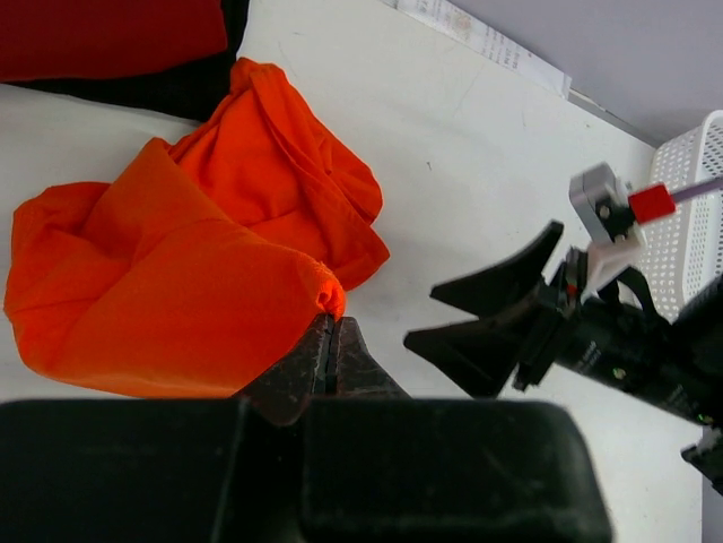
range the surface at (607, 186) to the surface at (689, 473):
689 mm
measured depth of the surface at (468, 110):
541 mm
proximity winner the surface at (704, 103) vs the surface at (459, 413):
the surface at (459, 413)
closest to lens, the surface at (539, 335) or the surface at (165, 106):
the surface at (539, 335)
